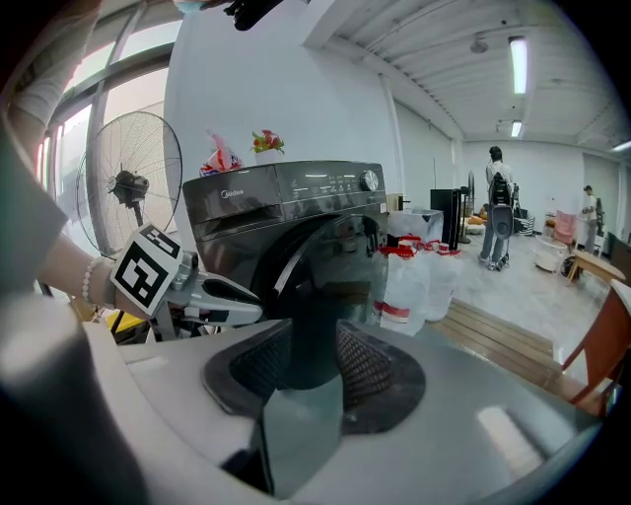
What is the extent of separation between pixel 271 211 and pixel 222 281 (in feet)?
0.60

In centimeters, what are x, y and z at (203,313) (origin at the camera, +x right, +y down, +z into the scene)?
(-13.3, 7.7, 14.6)

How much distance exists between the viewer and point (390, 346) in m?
0.07

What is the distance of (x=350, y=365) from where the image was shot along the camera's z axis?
0.268ft

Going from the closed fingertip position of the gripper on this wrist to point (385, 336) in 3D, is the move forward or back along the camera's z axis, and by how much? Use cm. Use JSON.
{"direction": "back", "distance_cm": 3.1}

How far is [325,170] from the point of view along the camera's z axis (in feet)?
1.15

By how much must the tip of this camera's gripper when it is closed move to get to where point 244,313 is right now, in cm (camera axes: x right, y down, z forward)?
(-8.3, 3.0, 6.6)

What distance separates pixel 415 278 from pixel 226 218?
672 millimetres

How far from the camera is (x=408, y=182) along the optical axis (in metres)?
1.91

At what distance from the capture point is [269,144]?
38.3 cm

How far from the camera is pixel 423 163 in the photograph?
81.09 inches

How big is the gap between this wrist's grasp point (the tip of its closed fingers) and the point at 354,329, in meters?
0.04

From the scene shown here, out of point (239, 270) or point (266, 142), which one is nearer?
point (239, 270)

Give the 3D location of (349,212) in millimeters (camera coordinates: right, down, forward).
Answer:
(100, -103, 409)

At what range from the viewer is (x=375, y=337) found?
7.6 cm

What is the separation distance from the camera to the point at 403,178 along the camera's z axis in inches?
62.92

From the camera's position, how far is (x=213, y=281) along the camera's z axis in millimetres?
180

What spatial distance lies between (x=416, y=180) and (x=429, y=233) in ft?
4.60

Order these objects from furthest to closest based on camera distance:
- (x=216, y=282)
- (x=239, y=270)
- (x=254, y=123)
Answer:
1. (x=254, y=123)
2. (x=239, y=270)
3. (x=216, y=282)

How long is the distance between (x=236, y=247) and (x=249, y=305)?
0.16m

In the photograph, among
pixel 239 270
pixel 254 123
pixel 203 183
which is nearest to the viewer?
pixel 203 183

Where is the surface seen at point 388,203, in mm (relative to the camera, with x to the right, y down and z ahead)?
(842, -511, 1534)

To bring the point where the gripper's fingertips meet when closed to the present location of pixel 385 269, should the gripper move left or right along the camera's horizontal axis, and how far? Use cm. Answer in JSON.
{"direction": "right", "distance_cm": 25.5}

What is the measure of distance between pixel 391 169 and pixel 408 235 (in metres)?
0.85

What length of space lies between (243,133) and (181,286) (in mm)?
1131

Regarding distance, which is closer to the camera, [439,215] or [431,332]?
[431,332]

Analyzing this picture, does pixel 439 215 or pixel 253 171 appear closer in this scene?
pixel 253 171
